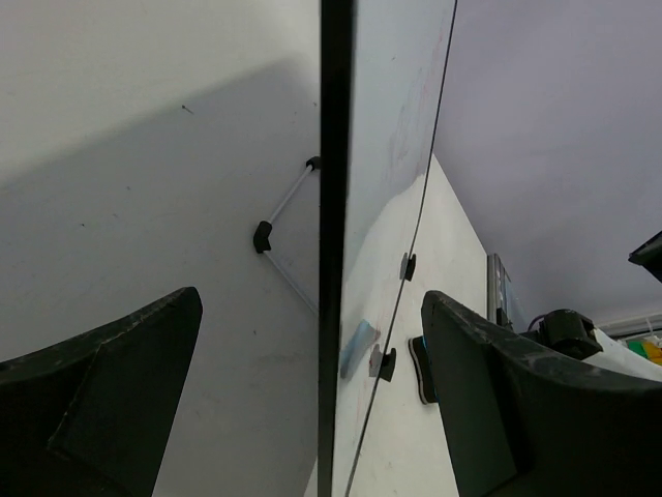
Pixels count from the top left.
Measured point to point, point (159, 39) and the whiteboard located at (333, 207) are 27.9 centimetres apart.
The estimated distance from point (434, 357) to point (167, 292) is 15.9 centimetres.
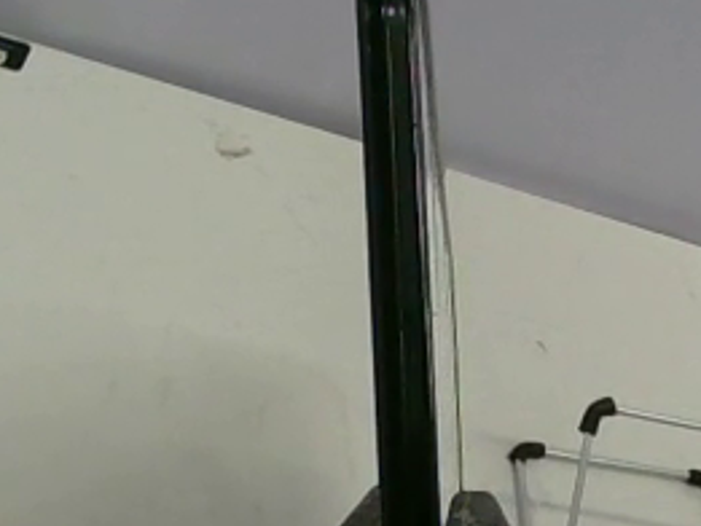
Measured point to point, point (189, 479) and the black strip located at (396, 143) are 49.8 centimetres apart.
The estimated distance from point (549, 22) to point (680, 323) is 25.2 centimetres.
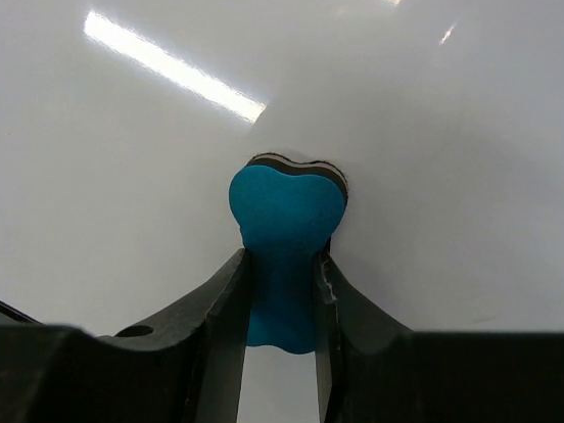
Measured point to point, point (242, 315) and point (316, 183) are 4.6 centimetres apart.
The estimated distance from the blue bone-shaped eraser located at (284, 209) to point (319, 56) is 5.5 centimetres.
